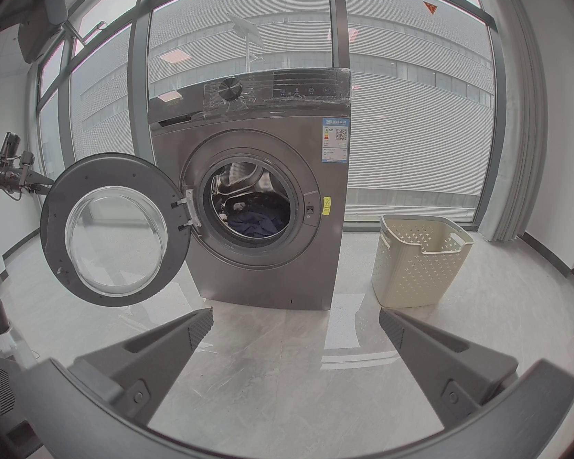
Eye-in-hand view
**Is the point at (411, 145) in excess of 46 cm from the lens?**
yes

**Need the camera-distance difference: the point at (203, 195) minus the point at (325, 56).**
-29.0 cm

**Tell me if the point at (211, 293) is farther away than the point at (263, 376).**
yes

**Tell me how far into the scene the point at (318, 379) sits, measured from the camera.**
48.0 cm

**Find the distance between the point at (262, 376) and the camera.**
49.4 cm

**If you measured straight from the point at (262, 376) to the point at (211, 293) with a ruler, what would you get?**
41.3 cm

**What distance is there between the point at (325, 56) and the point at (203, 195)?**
113.5 cm

